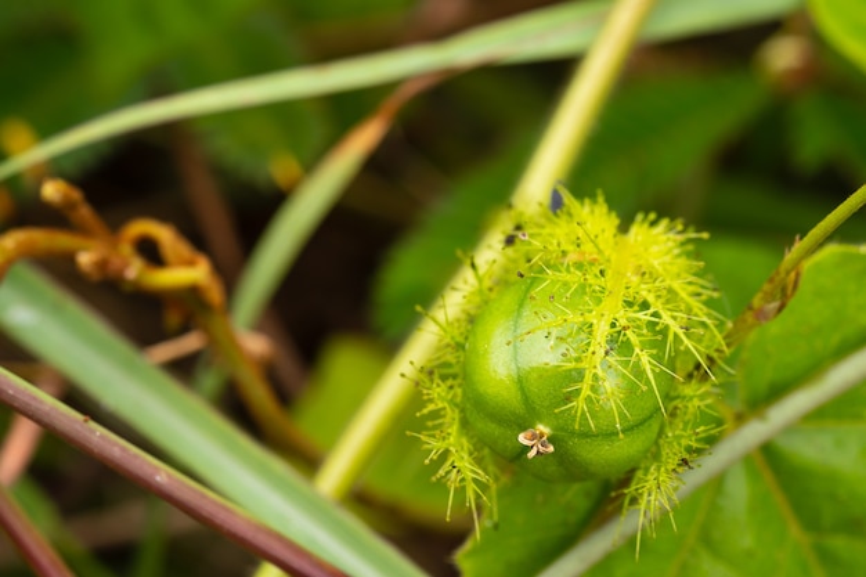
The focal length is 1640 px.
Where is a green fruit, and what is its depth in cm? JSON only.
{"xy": [563, 383], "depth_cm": 15.2}
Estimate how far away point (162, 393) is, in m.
0.20
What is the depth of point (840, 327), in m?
0.18
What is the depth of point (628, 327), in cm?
15.3
